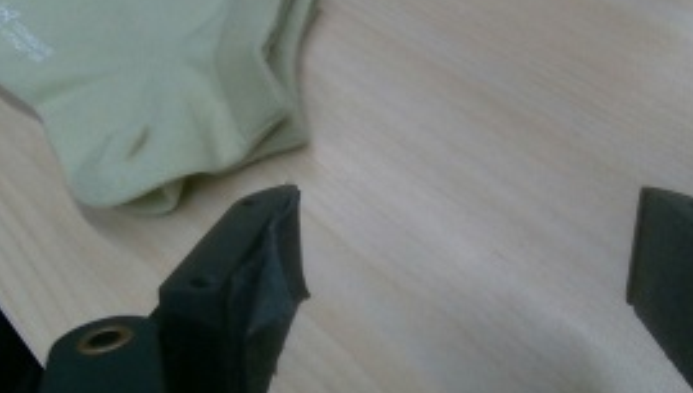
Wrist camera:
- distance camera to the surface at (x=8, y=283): 0.164 meters
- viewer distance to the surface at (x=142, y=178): 0.173 meters
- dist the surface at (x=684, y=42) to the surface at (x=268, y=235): 0.149 meters
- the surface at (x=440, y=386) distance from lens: 0.127 meters
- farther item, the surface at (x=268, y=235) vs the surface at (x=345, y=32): The surface at (x=345, y=32)
